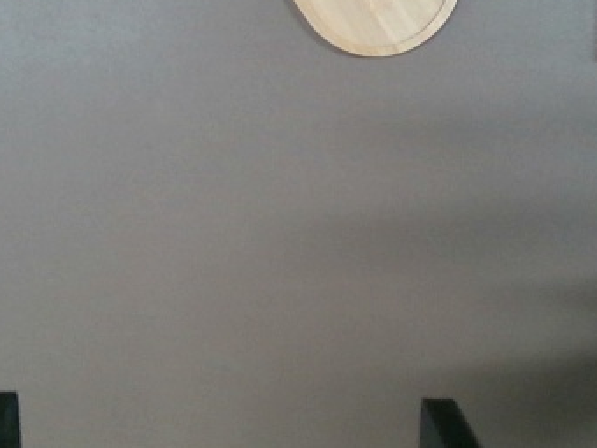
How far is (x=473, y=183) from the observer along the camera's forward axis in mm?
598

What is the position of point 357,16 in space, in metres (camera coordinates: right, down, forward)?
(0.048, -0.170, 0.550)

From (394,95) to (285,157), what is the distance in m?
0.106

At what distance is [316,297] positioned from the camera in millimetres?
613

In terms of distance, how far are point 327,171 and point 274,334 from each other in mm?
155

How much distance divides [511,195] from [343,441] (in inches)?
10.72

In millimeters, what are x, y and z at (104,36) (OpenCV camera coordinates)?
(-161, -156, 547)

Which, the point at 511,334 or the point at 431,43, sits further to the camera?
the point at 511,334

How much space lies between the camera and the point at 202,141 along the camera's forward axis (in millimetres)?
573

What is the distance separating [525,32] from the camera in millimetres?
570

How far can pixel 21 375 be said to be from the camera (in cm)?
61.2

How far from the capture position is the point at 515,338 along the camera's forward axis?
0.635 meters

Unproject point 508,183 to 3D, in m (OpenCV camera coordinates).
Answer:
(0.182, -0.036, 0.600)

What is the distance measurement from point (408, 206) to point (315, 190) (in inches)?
3.25

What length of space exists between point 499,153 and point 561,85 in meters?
0.077

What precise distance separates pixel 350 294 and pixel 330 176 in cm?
10.8

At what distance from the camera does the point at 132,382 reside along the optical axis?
0.620 m

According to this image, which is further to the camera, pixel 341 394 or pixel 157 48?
pixel 341 394

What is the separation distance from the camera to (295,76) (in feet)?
1.857

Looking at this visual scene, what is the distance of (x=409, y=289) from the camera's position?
0.617 meters
